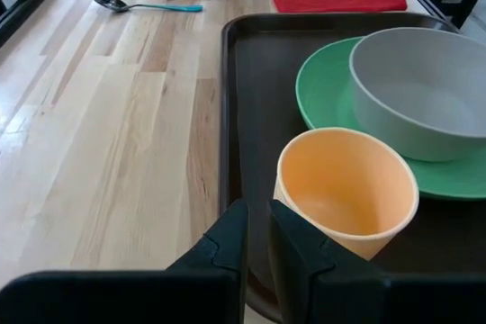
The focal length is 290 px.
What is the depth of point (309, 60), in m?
0.353
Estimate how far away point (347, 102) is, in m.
0.354
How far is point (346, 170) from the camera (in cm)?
23.0
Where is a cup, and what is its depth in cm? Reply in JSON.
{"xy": [346, 194], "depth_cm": 24.7}
